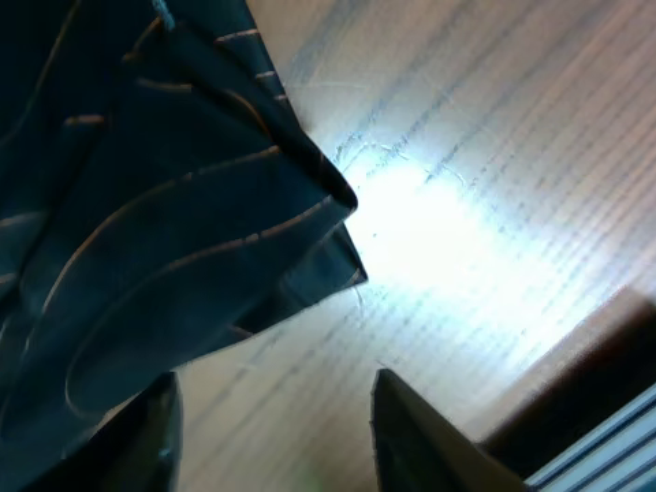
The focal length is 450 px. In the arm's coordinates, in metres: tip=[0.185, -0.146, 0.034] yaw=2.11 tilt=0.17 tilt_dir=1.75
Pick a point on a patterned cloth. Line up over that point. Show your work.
Patterned cloth: at (97, 202)
Spot straight below the gripper: (250, 280)
Gap right in the image ≈ -0.040 m
Gap up in the image ≈ 0.031 m
Image right, in the arm's axes = (cos(yaw), sin(yaw)) = (cos(2.11), sin(2.11)) = (-0.513, 0.858)
Image up, in the arm's axes = (-sin(yaw), cos(yaw)) = (-0.858, -0.513)
Move = gap right · image right + gap up · image up = -0.040 · (-0.513, 0.858) + 0.031 · (-0.858, -0.513) = (-0.006, -0.050) m
New position = tip + move = (0.185, -0.146) + (-0.006, -0.050) = (0.179, -0.196) m
Length of the move = √((-0.006)² + (-0.050)²) = 0.050 m
Already lined up (within 0.02 m)? 0.050 ≥ 0.02, so no
